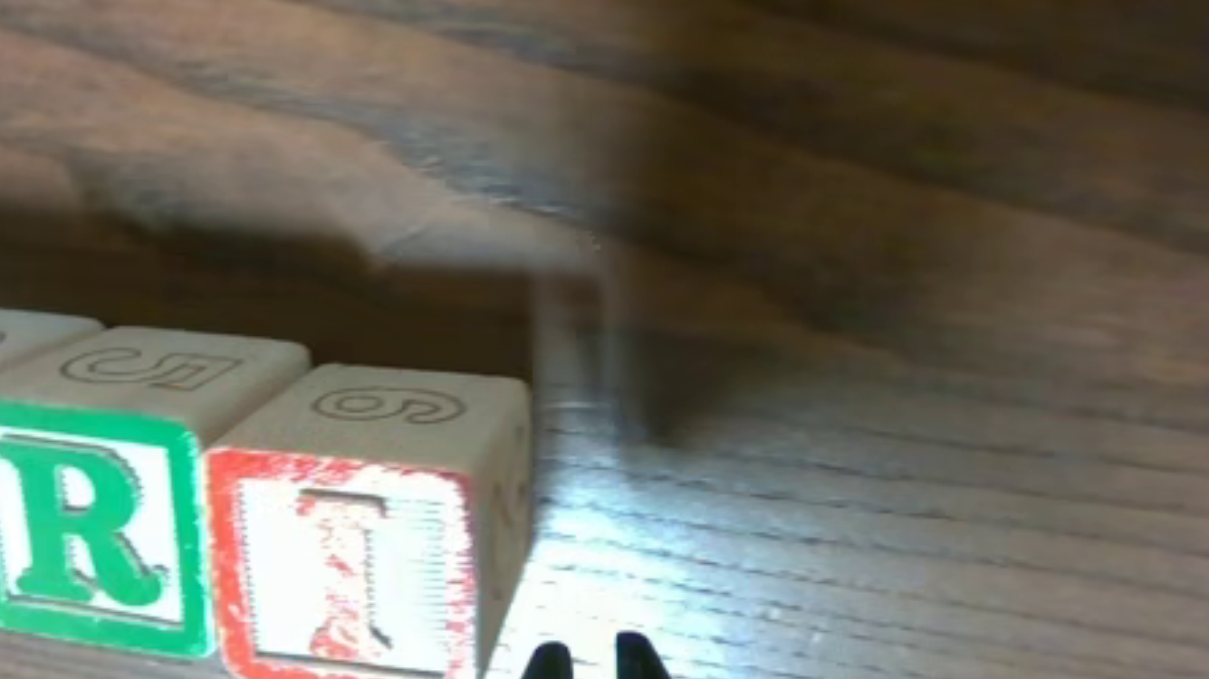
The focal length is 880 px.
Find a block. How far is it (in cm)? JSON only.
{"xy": [82, 430], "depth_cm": 9.3}
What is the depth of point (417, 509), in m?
0.091
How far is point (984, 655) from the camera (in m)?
0.120
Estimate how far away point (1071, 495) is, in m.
0.111
